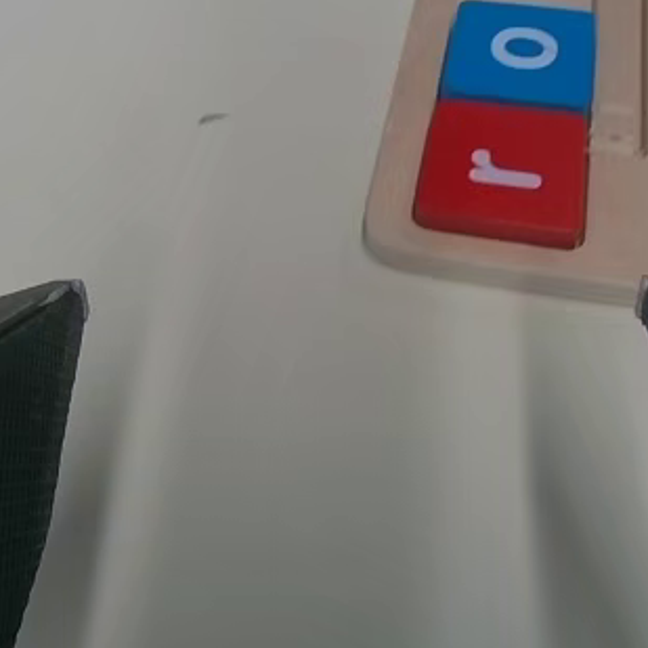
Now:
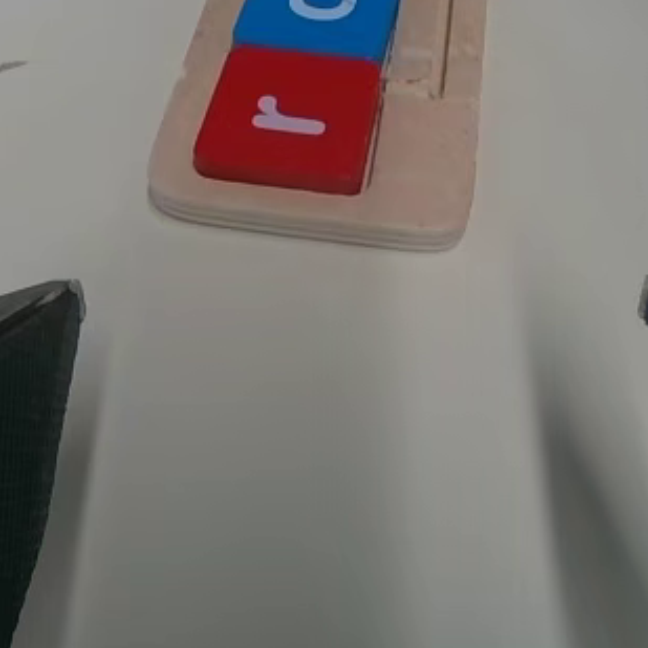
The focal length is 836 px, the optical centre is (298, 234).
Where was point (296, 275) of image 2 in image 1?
[514, 325]
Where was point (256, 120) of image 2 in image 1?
[473, 174]
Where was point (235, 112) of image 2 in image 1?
[451, 164]
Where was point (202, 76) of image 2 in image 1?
[409, 128]
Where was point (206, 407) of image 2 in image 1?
[438, 451]
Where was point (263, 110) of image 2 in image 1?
[477, 163]
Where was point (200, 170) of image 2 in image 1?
[420, 222]
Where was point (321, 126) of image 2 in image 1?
[538, 180]
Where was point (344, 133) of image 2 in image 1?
[560, 186]
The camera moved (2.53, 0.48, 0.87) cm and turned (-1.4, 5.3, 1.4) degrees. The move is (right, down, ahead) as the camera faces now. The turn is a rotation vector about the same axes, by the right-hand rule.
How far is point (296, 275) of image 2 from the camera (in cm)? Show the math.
Same point in image 1: (514, 325)
Lens distortion: small
Without the rotation = (514, 325) rotated by (1.4, -5.3, -1.4) degrees = (435, 299)
Shift in x = 435 − 296 = 139 px
Pixels from centre = 435 − 298 = 137 px
Depth = (focal length × move right − pixels from centre × move ahead) ÷ shift = (836 × 2.53 − 137 × 0.87) ÷ 139 = (2115.08 − 119.19) ÷ 139 = 1995.89 ÷ 139 = 14.4 cm
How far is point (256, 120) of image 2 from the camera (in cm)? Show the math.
Same point in image 1: (473, 174)
Lens distortion: small
Without the rotation = (473, 174) rotated by (1.4, -5.3, -1.4) degrees = (392, 151)
Shift in x = 392 − 256 = 136 px
Pixels from centre = 392 − 298 = 94 px
Depth = (focal length × move right − pixels from centre × move ahead) ÷ shift = (836 × 2.53 − 94 × 0.87) ÷ 136 = (2115.08 − 81.78) ÷ 136 = 2033.3 ÷ 136 = 15.0 cm
